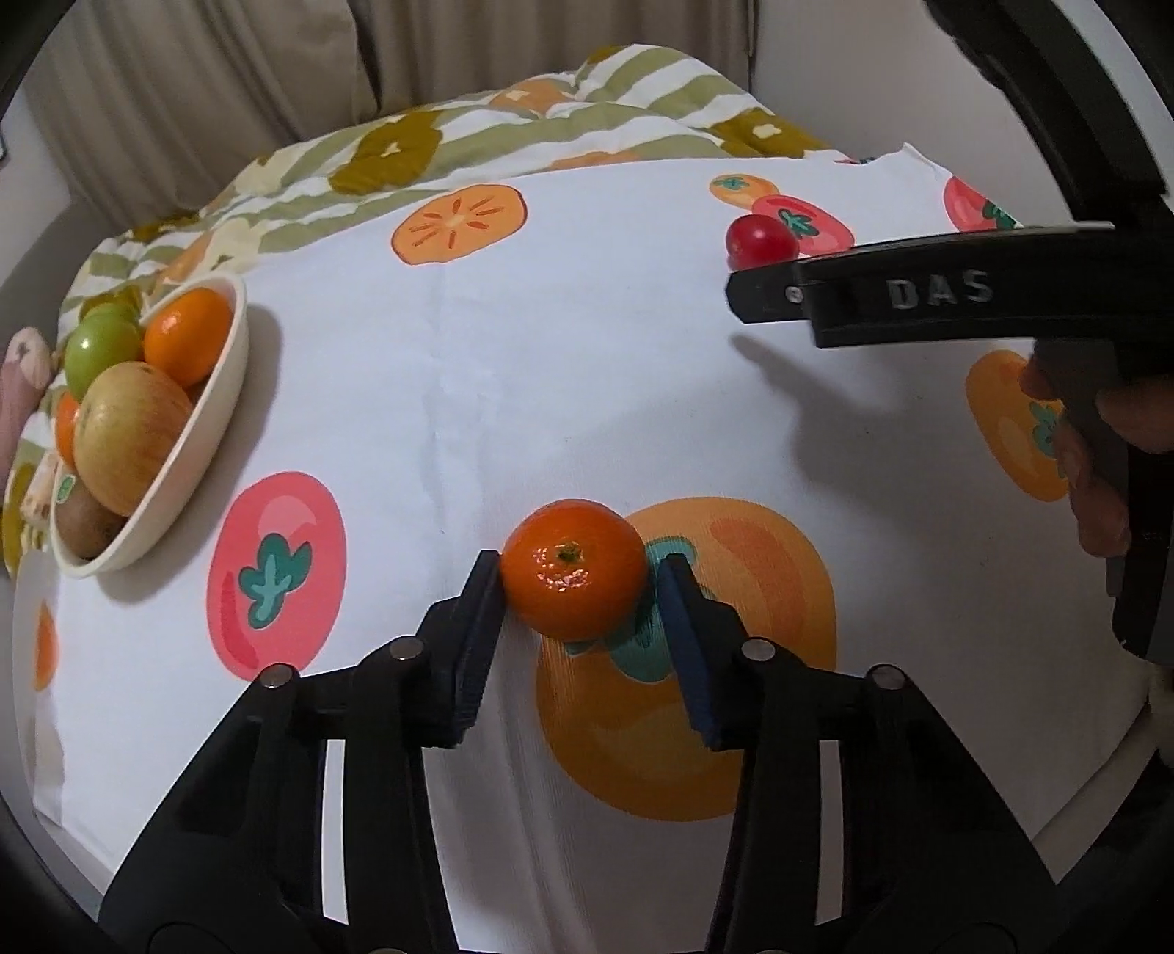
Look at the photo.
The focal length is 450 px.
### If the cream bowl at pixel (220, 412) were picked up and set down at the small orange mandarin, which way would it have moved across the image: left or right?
right

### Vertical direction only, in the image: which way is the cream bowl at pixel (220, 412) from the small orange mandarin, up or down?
up

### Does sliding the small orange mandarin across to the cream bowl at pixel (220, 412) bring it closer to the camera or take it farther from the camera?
farther

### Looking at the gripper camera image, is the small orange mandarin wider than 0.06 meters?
No.

